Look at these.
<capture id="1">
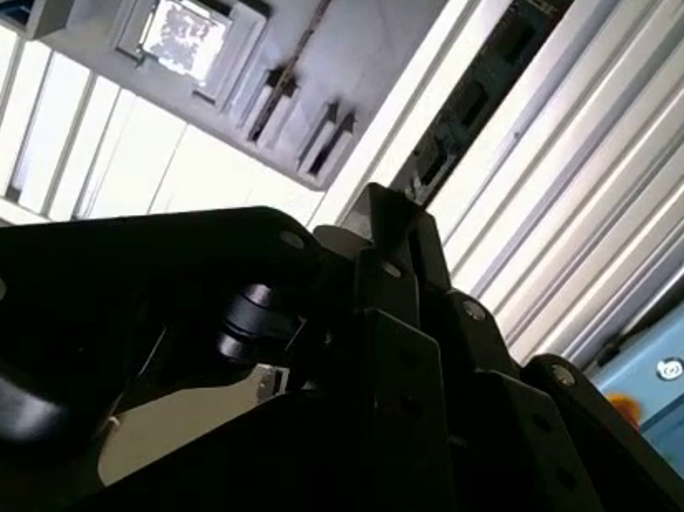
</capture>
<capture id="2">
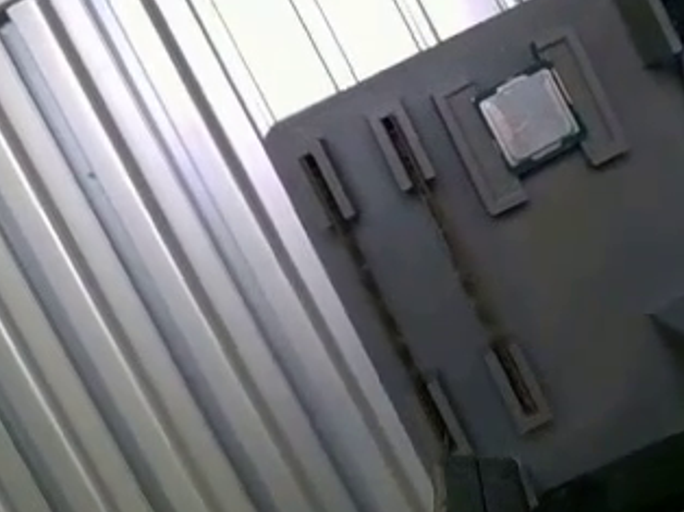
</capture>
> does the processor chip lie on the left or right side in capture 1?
left
